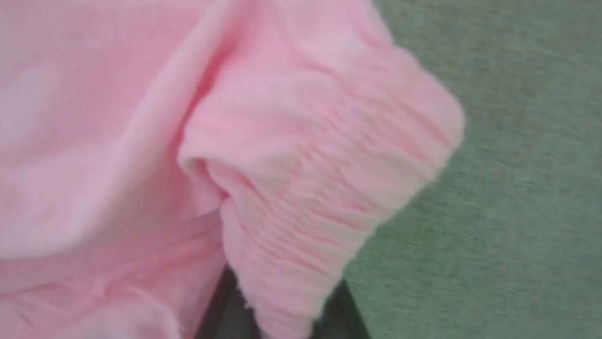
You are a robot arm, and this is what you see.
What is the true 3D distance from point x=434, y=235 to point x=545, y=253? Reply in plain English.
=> Estimated: 0.048m.
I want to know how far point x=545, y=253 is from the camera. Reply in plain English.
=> Its depth is about 0.125m.
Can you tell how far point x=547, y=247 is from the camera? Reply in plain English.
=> 0.124m, roughly.
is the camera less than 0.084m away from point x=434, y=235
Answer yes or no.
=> no
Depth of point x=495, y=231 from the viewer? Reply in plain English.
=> It's roughly 0.121m from the lens.
